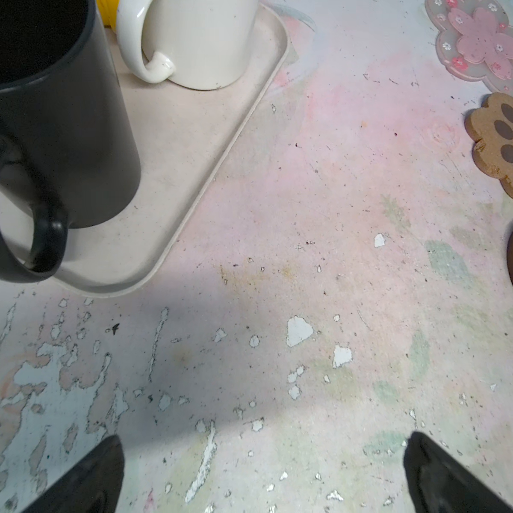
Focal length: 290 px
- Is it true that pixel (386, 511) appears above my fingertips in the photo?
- No.
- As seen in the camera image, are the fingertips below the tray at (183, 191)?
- Yes.
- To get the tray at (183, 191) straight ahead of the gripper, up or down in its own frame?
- Move up.
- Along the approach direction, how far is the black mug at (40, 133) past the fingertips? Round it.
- 6 cm ahead.
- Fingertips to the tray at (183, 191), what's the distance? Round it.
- Approximately 16 cm.
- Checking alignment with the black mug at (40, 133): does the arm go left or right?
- The black mug at (40, 133)? left.
